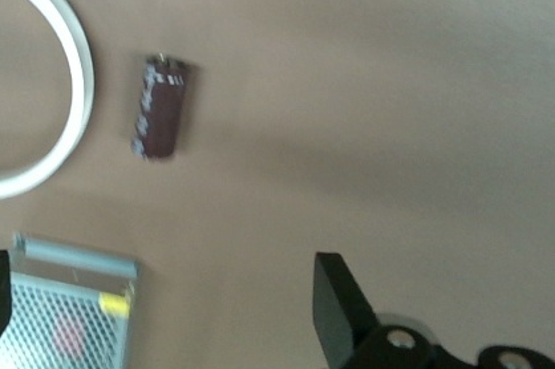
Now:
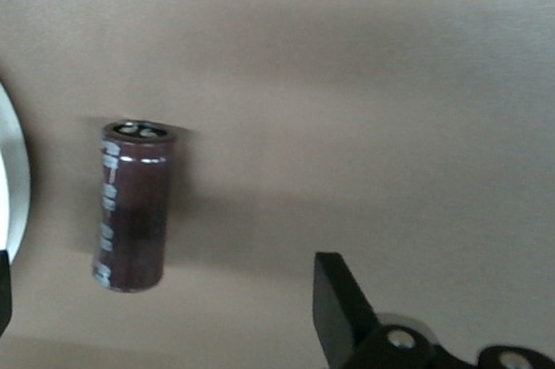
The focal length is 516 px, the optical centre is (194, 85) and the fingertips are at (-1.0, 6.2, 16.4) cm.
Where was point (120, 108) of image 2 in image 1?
[155, 47]
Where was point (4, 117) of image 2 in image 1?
[83, 48]
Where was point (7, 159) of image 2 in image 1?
[84, 74]
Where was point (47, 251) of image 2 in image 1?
[100, 135]
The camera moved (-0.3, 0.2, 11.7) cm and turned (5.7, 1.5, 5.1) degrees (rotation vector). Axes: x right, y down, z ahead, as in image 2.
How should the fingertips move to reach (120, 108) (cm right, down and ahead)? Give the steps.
Match in image 1: (155, 47)
Lens distortion: small
With the camera's turn undone = (155, 47) rotated by (-5.7, -1.5, -5.1) degrees = (141, 103)
Disparity in x = 141 − 120 = 21 px
Pixels from centre = 141 − 194 = -53 px
Depth = (focal length × move right − pixels from centre × move ahead) / disparity = (516 × (-0.3) − (-53) × 11.7) / 21 = (-154.8 − (-620.1)) / 21 = 465.3 / 21 = 22.2 cm
Right of the camera = (x − centre x) × depth / focal length = (120 − 194) × 22.2 / 516 = -3.2 cm
Down from the camera = (y − centre y) × depth / focal length = (108 − 85) × 22.2 / 516 = 1.0 cm
From the fingertips = (right, down, depth) − fingertips = (-3.2, 1.0, 22.2) − (-1.0, 6.2, 16.4) = (-2.2, -5.2, 5.8) cm
Would the fingertips close on that exact spot? no
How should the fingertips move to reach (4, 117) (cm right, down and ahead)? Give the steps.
Match in image 1: (83, 48)
Lens distortion: small
With the camera's turn undone = (83, 48) rotated by (-5.7, -1.5, -5.1) degrees = (68, 110)
Disparity in x = 68 − 4 = 64 px
Pixels from centre = 68 − 194 = -126 px
Depth = (focal length × move right − pixels from centre × move ahead) / disparity = (516 × (-0.3) − (-126) × 11.7) / 64 = (-154.8 − (-1474.2)) / 64 = 1319.4 / 64 = 20.6 cm
Right of the camera = (x − centre x) × depth / focal length = (4 − 194) × 20.6 / 516 = -7.6 cm
Down from the camera = (y − centre y) × depth / focal length = (117 − 85) × 20.6 / 516 = 1.3 cm
From the fingertips = (right, down, depth) − fingertips = (-7.6, 1.3, 20.6) − (-1.0, 6.2, 16.4) = (-6.6, -4.9, 4.2) cm
Would the fingertips close on that exact spot? no
